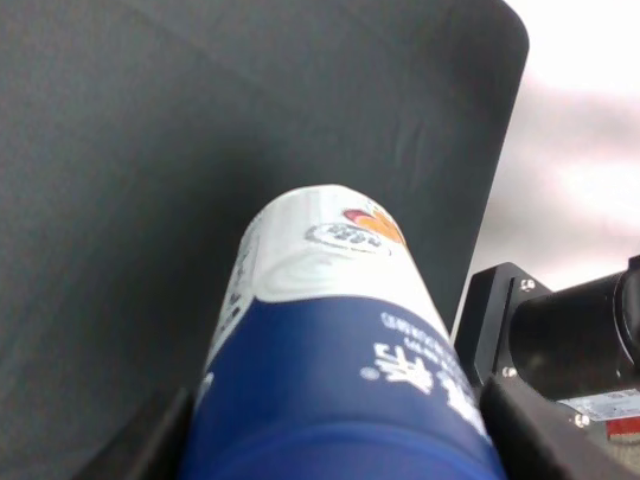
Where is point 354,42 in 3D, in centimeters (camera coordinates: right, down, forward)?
(2.5, -14.1, 51.9)

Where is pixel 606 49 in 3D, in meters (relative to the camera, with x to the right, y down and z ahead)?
(0.272, -0.181, 0.704)

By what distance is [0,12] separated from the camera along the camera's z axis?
0.384 m

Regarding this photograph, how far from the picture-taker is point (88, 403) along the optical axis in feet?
1.197

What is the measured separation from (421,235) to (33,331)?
0.883 ft

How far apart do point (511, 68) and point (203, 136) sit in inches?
11.81

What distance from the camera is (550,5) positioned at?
674 mm

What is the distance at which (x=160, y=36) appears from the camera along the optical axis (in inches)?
17.06

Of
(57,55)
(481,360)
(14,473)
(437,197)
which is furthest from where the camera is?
(437,197)

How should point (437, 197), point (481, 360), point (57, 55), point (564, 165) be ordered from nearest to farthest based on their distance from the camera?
1. point (57, 55)
2. point (481, 360)
3. point (437, 197)
4. point (564, 165)

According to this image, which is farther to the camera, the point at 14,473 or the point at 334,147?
the point at 334,147

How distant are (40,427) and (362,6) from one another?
358mm

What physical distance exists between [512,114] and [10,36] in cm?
39.7

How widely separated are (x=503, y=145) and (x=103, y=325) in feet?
1.187

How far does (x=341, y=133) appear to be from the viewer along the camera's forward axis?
494 mm

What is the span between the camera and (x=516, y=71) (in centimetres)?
61.3

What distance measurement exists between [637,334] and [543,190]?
0.226 meters

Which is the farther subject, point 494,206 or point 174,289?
point 494,206

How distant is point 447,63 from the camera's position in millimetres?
568

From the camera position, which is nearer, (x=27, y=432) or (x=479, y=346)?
(x=27, y=432)

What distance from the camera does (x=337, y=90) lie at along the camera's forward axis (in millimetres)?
500

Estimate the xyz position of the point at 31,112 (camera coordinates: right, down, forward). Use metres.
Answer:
(-0.155, -0.069, 0.388)

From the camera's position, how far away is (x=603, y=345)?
41.8cm
